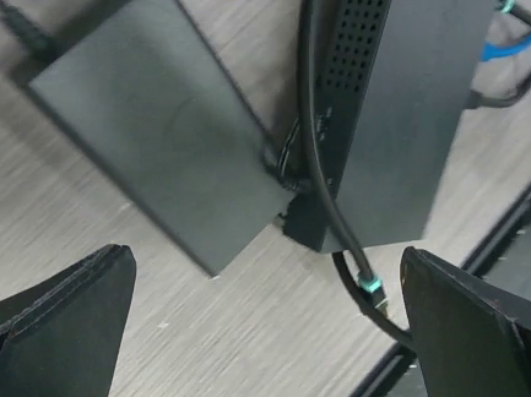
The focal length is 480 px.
the flat dark brick width (real): 5cm
front-most of the flat dark brick, the switch: The flat dark brick
